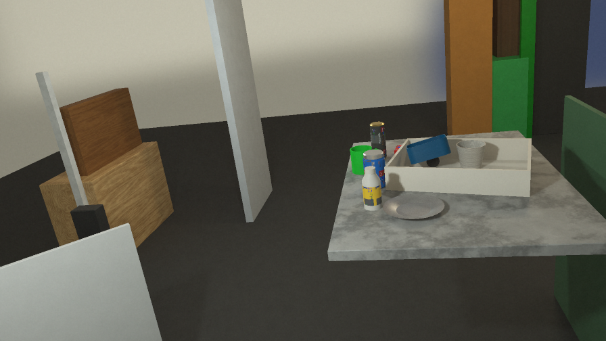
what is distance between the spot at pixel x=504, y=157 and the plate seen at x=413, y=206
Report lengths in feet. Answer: 1.5 feet
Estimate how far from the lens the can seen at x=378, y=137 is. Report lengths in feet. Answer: 5.5 feet
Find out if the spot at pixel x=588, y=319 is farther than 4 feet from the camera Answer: Yes
